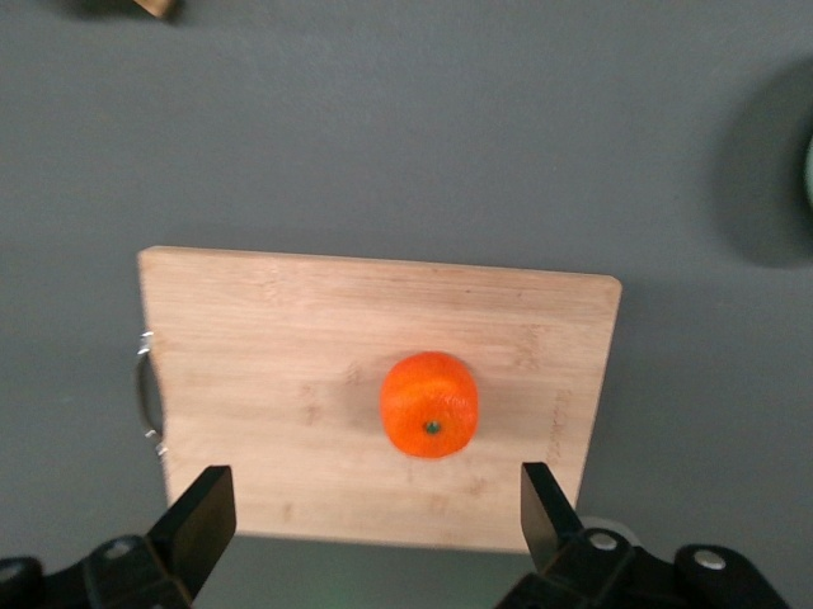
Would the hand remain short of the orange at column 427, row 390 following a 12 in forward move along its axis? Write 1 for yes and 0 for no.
0

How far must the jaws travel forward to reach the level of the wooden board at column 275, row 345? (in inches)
7.6

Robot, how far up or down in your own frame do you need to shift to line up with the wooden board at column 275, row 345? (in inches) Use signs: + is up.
0.8

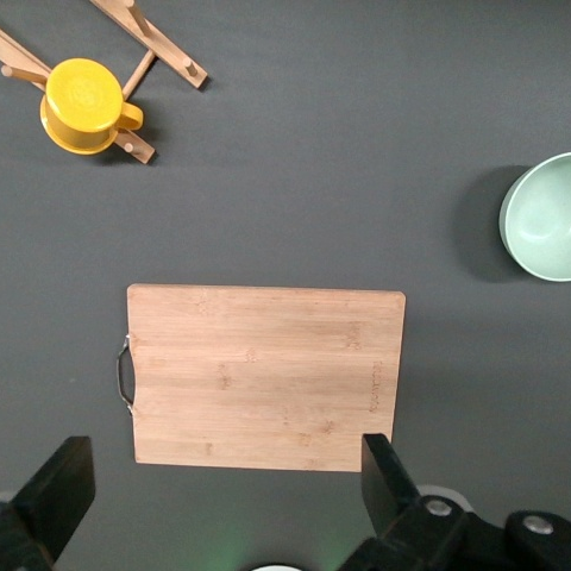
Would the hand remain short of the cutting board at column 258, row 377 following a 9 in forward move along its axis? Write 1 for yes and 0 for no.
1

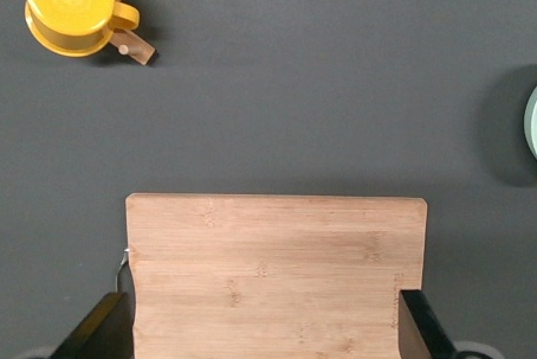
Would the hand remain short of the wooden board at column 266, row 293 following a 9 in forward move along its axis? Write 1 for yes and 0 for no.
1

